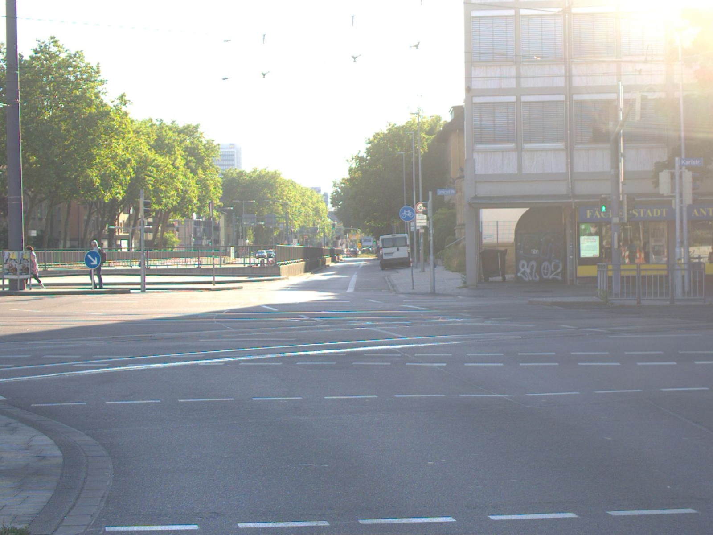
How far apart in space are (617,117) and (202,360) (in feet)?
122

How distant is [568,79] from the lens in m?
54.9

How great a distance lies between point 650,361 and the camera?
19.2m

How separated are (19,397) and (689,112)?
40689mm

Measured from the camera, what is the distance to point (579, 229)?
193ft

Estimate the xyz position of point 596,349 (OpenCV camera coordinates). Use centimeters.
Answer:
(330, 112, 2097)

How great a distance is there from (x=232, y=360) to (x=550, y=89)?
36.8 m

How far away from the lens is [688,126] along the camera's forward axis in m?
51.9

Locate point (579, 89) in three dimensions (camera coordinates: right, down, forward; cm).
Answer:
(804, -635, 5486)

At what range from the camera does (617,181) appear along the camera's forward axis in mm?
54760

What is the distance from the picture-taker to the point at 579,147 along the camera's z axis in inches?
2158

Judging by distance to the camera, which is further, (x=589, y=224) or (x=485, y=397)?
(x=589, y=224)

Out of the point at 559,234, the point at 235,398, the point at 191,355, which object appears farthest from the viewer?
the point at 559,234

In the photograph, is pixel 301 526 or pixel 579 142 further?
pixel 579 142

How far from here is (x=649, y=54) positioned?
54.5 meters

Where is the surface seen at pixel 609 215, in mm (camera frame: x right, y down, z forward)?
(8834, -1817, 53214)

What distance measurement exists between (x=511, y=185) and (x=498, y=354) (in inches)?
1386

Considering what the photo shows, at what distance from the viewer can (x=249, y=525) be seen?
8353mm

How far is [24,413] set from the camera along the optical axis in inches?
547

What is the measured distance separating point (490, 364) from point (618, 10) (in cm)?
3780

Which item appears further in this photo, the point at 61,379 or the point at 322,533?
the point at 61,379

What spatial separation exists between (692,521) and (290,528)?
2.24 meters

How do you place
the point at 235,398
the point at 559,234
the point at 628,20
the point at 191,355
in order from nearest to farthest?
the point at 235,398 < the point at 191,355 < the point at 628,20 < the point at 559,234
